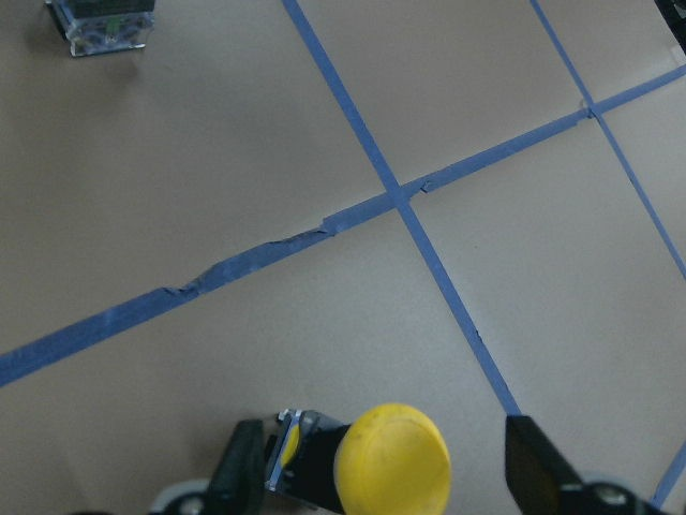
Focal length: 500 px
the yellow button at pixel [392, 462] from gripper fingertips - 2.3 cm.
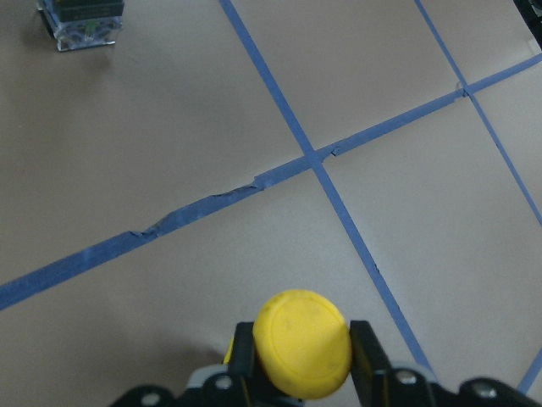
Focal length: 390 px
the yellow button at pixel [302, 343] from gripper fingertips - 1.9 cm.
